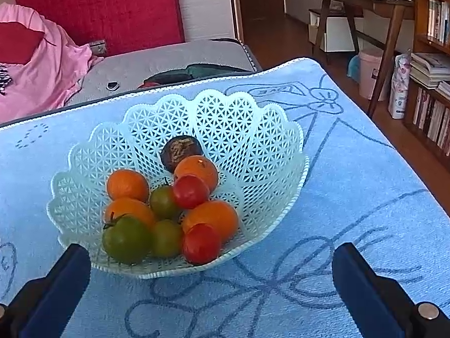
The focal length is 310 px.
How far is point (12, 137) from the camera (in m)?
0.456
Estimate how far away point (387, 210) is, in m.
0.237
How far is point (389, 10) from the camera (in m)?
1.313
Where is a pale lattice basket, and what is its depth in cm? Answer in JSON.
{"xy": [255, 148], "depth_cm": 29.4}
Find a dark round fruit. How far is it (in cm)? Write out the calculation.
Position in the image: (179, 148)
Opposite edges: (161, 161), (197, 140)
Size in the image = sqrt((197 - 161)^2 + (161 - 140)^2) = 42 px
Real size ≈ 4.1 cm
Distance from the camera = focal length * real size / size in the image = 310 * 4.1 / 42 = 30.3 cm
